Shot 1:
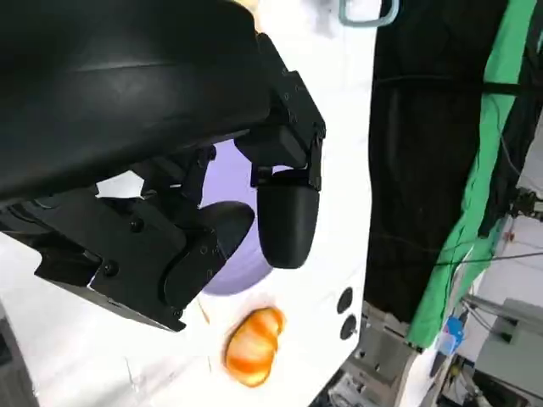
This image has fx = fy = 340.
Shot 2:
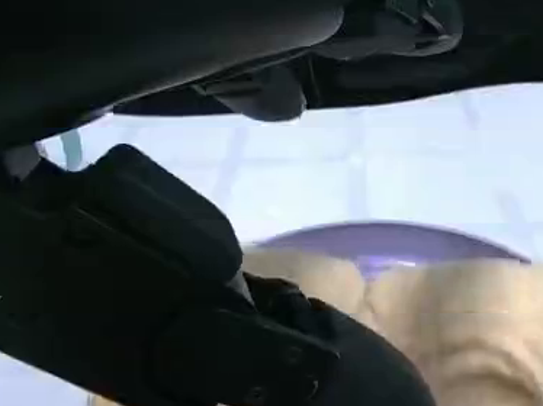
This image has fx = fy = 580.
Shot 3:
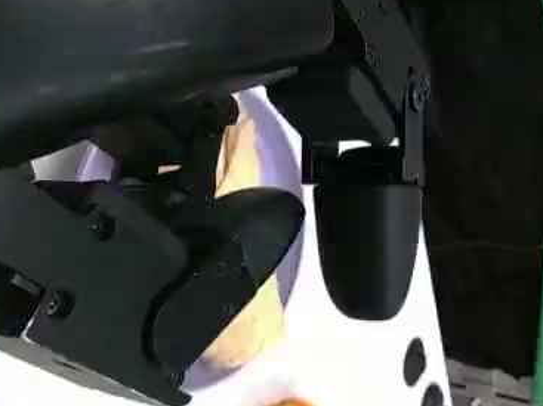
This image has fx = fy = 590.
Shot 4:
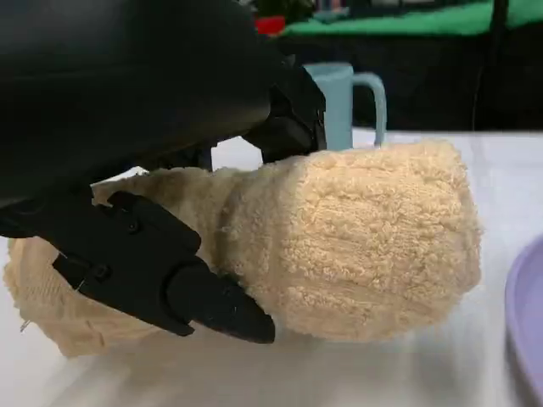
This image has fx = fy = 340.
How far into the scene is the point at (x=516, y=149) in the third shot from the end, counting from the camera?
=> About 375 millimetres
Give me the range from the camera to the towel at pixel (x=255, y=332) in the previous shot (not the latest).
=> About 356 millimetres
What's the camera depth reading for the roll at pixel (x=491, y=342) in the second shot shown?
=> About 172 millimetres
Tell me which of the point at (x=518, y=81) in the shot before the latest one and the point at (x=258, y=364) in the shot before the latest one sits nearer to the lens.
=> The point at (x=258, y=364) in the shot before the latest one
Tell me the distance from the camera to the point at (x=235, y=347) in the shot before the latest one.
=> About 354 millimetres
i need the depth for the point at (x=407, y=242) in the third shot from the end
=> About 275 millimetres
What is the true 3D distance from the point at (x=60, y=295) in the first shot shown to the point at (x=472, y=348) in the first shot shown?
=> About 2261 millimetres
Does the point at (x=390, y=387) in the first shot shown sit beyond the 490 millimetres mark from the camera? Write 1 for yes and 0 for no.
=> 1
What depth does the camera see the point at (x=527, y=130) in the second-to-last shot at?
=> About 828 millimetres
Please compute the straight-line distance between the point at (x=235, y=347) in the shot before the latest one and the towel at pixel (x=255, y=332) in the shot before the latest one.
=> About 14 millimetres
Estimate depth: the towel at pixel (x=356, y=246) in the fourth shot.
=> About 94 millimetres
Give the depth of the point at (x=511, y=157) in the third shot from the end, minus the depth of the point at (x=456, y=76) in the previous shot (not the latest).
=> -493 millimetres
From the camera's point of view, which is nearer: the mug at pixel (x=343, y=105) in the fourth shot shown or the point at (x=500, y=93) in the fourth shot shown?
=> The mug at pixel (x=343, y=105) in the fourth shot shown
